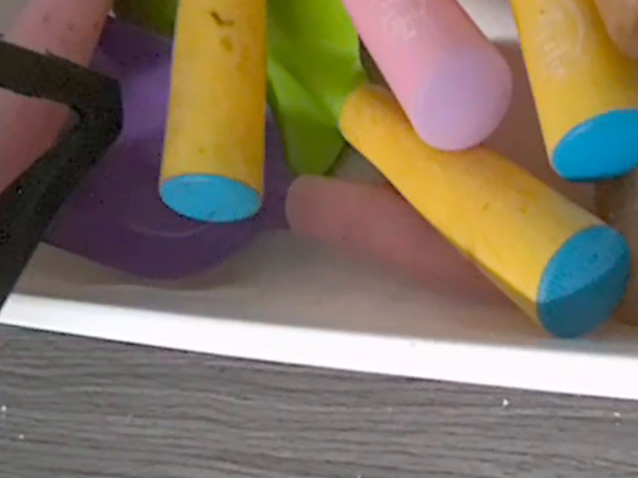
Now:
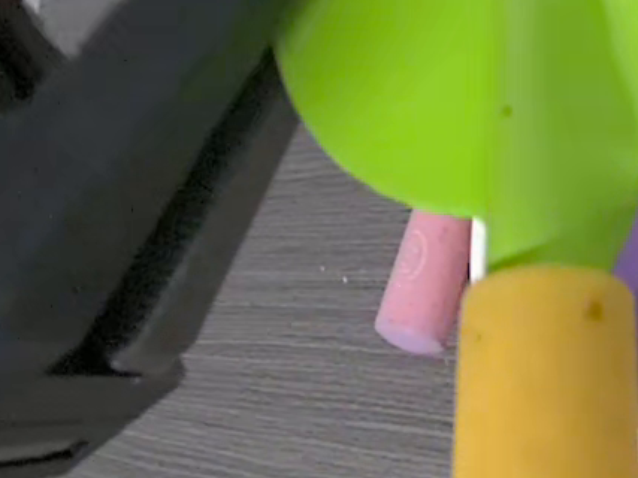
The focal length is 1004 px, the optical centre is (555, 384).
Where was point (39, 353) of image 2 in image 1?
moved
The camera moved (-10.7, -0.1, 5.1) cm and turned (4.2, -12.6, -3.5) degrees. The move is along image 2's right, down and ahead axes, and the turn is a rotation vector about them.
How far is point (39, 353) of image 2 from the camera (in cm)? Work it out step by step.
Same point in image 1: it moved, so can't triangulate
Depth ≈ 9.2 cm
